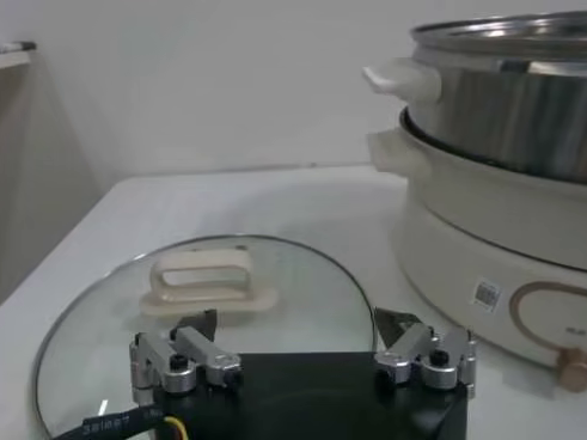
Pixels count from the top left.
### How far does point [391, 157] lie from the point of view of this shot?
0.323 m

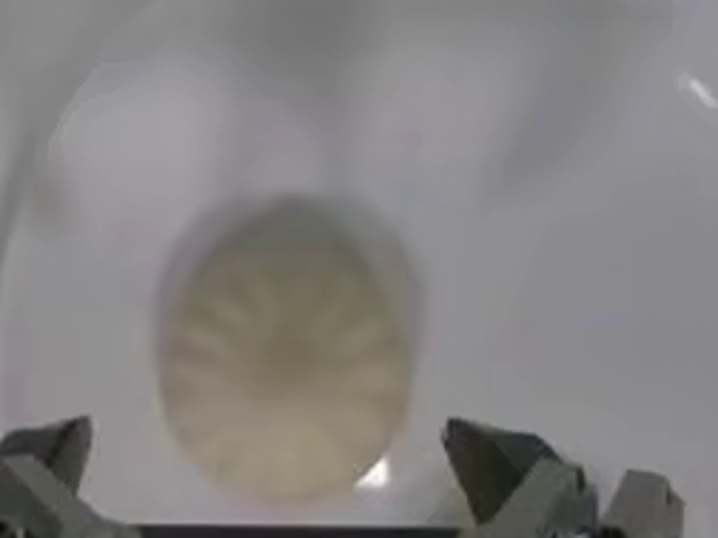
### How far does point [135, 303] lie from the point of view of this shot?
0.309 m

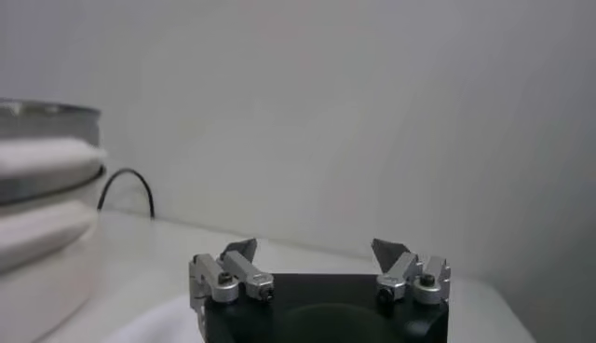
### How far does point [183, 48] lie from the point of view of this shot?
0.540 m

